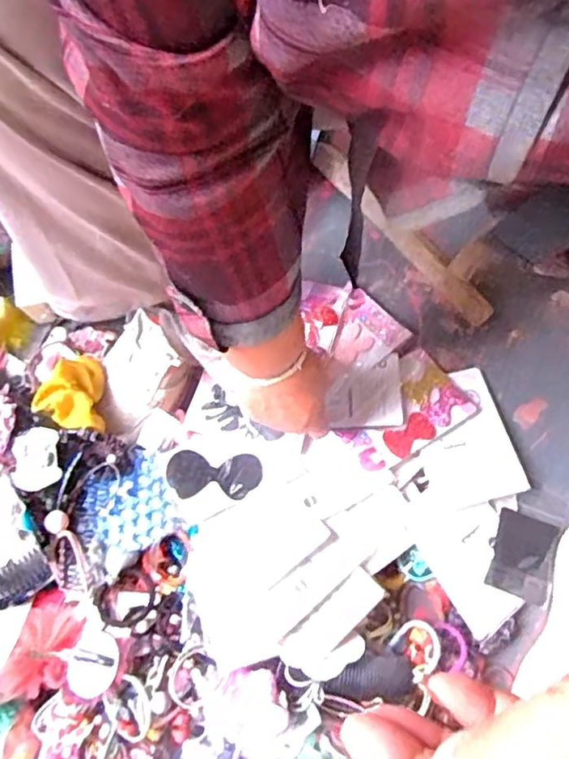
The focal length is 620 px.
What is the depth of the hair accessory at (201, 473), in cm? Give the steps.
Edges: (165, 474), (262, 475)
True span ≈ 9.6 cm
Span in pixels = sqrt((262 - 165)^2 + (475 - 474)^2) = 97 px
Depth = focal length * true span / span in pixels = 620 * 9.6 / 97 = 61.4 cm
